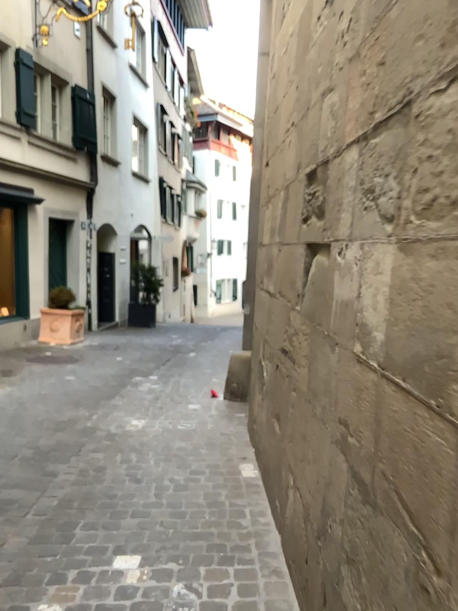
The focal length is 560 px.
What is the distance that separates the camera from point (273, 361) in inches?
124

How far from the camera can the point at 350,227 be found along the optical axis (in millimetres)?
1675

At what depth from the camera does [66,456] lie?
362 centimetres

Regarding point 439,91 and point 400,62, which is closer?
point 439,91

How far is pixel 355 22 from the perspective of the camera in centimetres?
179

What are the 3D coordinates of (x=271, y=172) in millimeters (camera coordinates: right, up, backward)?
(277, 868, -3692)

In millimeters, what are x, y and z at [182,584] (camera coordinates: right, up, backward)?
(-182, -1085, -2193)

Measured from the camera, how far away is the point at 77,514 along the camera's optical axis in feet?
9.23

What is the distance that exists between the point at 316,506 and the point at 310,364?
0.50m

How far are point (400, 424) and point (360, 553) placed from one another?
0.42m

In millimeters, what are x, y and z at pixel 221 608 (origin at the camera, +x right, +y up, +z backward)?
(-27, -1102, -2055)

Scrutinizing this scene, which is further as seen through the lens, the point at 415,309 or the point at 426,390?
the point at 415,309

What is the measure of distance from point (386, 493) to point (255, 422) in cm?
246

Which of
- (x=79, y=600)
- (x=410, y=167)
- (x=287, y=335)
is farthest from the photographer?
(x=287, y=335)

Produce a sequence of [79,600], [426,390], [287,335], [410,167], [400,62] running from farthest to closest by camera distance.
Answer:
[287,335] > [79,600] > [400,62] > [410,167] > [426,390]

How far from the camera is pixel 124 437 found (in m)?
4.03

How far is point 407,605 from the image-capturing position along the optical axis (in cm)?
107

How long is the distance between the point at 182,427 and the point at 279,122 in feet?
7.63

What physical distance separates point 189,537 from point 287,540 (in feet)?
1.69

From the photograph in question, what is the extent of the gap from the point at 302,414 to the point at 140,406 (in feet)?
9.76

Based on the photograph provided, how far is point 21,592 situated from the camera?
2.16 meters

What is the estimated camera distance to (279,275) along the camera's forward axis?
3.19 m

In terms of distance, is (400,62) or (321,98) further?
(321,98)
